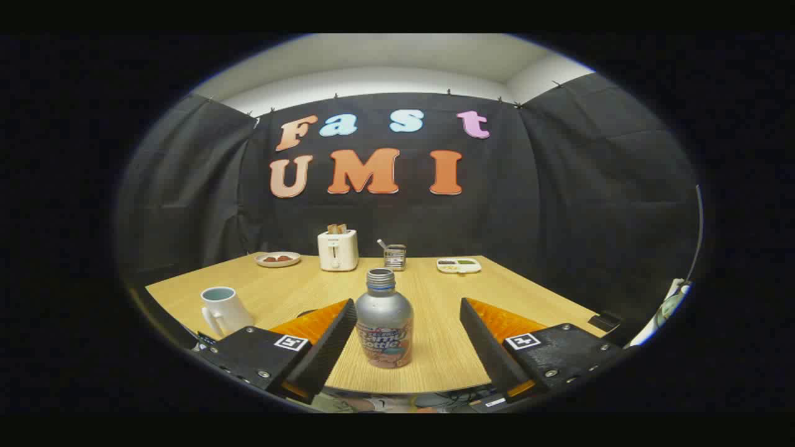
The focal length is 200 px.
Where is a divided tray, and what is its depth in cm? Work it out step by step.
Location: (459, 266)
Edges: (436, 265), (481, 265)
Size in the image = 481 - 436 = 45 px
Actual size ≈ 15.3 cm
Depth = focal length · actual size / size in the image = 200 · 15.3 / 45 = 68.0 cm
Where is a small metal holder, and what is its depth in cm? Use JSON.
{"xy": [394, 256], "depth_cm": 65.9}
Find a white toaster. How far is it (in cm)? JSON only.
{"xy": [338, 249], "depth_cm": 61.0}
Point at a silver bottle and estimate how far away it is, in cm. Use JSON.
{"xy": [384, 320], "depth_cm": 17.6}
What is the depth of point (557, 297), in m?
0.349
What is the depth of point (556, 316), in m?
0.266
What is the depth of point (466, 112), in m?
0.789
